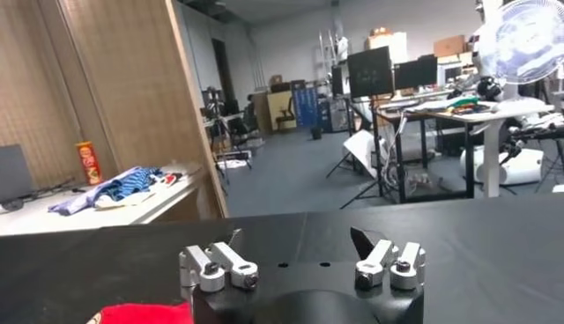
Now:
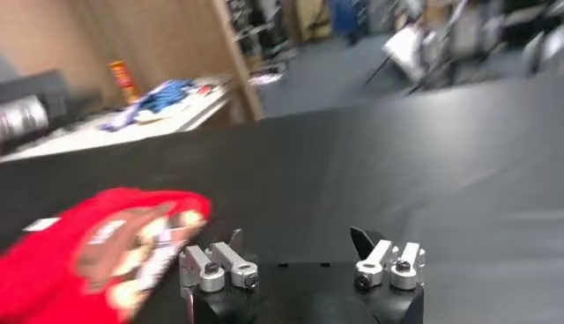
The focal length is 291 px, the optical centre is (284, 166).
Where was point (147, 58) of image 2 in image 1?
[118, 141]
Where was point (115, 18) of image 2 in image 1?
[92, 104]
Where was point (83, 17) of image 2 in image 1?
[59, 100]
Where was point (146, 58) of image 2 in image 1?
[117, 141]
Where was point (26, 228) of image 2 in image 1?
out of view
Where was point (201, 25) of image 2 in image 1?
[176, 116]
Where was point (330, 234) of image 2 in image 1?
out of view
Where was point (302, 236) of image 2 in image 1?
out of view
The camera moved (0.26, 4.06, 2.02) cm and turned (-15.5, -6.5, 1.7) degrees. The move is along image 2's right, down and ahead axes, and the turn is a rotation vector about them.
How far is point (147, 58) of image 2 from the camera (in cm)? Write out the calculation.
In image 1: (118, 141)
Lens distortion: small
Without the rotation = (118, 141) rotated by (15.5, 6.5, -1.7) degrees = (149, 66)
Parallax in y = 66 − 58 = 8 px, too small to triangulate
Depth ≈ 146.1 cm
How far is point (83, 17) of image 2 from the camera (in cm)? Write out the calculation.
In image 1: (59, 100)
Lens distortion: small
Without the rotation = (59, 100) rotated by (15.5, 6.5, -1.7) degrees = (86, 26)
Parallax in y = 26 − 17 = 9 px, too small to triangulate
Depth ≈ 140.2 cm
